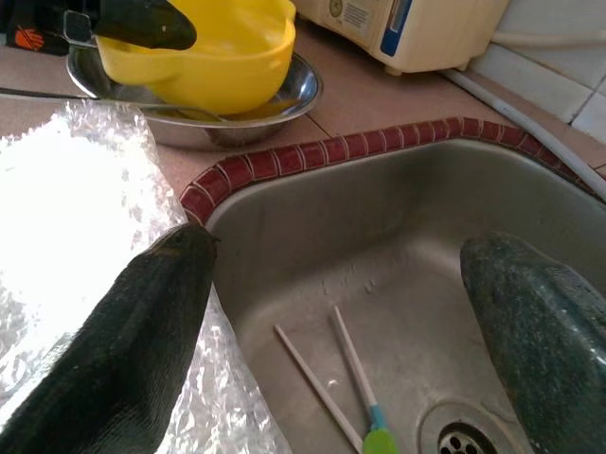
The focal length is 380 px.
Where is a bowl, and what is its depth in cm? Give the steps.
Location: (234, 68)
Edge pixels: (101, 57), (291, 57)
Apparent size = 291 - 101 = 190 px
Actual size: about 10.8 cm
Distance from the camera = focal length * actual size / apparent size = 380 * 10.8 / 190 = 21.6 cm
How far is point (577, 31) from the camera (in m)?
0.35
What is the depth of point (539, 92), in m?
0.39
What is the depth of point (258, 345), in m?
0.31
